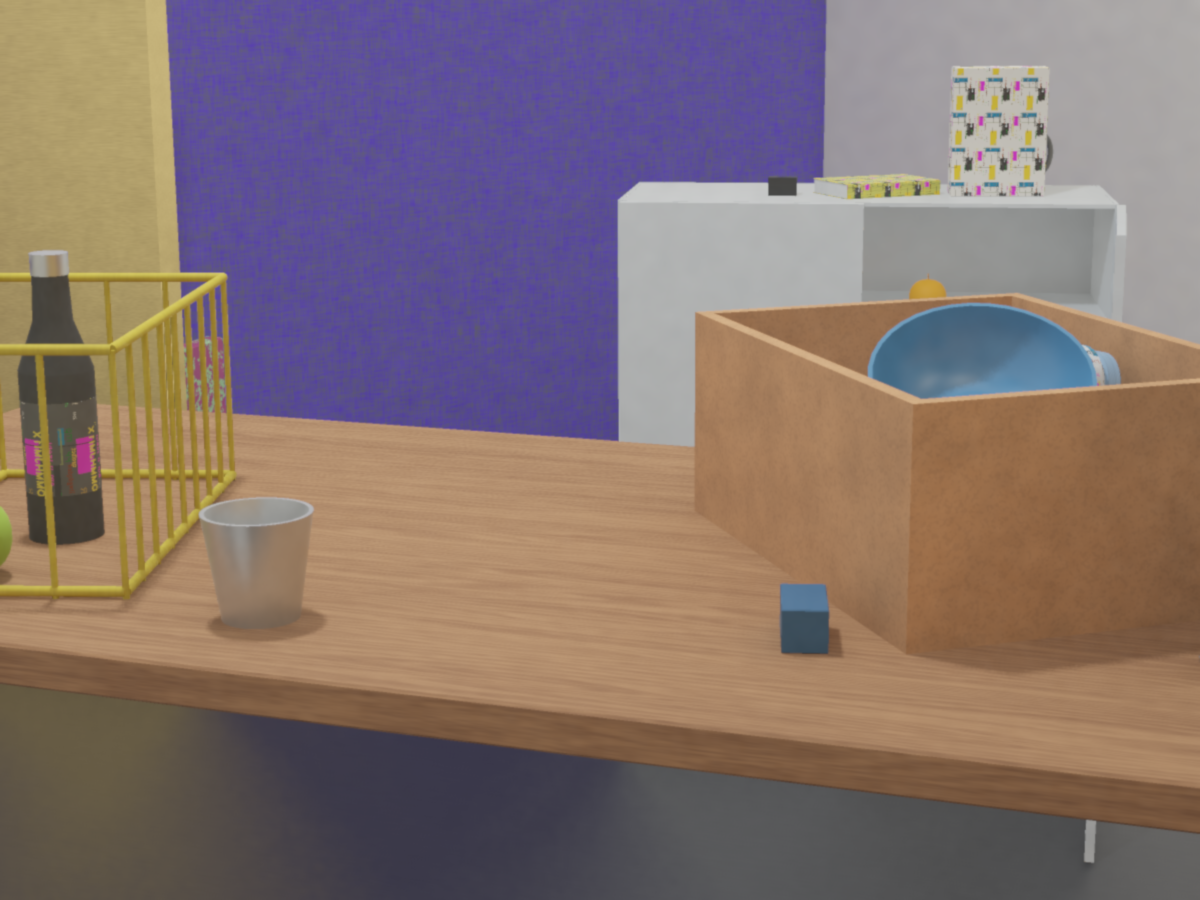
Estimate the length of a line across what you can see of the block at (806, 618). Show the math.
True size ≈ 3.2 cm
Endpoints: (780, 618), (828, 618)
Size in the image = 828 − 780 = 48 px
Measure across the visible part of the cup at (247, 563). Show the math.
True size ≈ 6.6 cm
Endpoints: (209, 563), (306, 563)
Size in the image = 306 − 209 = 97 px
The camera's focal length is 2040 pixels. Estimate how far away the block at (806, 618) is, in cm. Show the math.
Depth = focal length × true size ÷ size in the image = 2040 × 3.2 ÷ 48 = 136.0 cm
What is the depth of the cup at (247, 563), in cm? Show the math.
Depth = focal length × true size ÷ size in the image = 2040 × 6.6 ÷ 97 = 138.8 cm
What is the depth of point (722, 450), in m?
1.651
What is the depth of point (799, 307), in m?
1.706
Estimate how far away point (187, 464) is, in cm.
190.1
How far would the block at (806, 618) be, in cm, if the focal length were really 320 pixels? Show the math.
Depth = focal length × true size ÷ size in the image = 320 × 3.2 ÷ 48 = 21.3 cm
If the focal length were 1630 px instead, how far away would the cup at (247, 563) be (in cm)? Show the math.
Depth = focal length × true size ÷ size in the image = 1630 × 6.6 ÷ 97 = 110.9 cm
